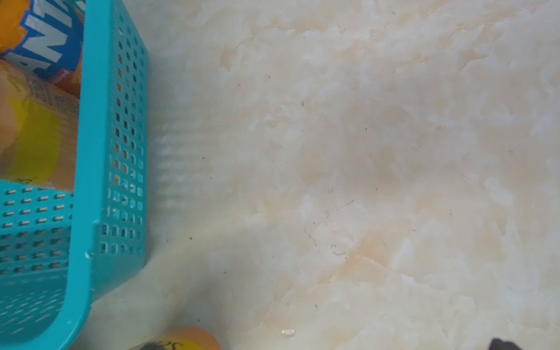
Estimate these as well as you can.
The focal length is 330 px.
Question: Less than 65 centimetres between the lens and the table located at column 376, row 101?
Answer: yes

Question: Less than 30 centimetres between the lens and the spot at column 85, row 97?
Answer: yes

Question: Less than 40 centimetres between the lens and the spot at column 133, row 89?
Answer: yes

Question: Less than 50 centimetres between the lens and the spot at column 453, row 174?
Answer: yes

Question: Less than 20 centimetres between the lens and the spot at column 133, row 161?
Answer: no

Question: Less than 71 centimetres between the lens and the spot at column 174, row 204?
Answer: yes

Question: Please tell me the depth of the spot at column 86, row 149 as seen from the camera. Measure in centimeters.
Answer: 19.6 centimetres

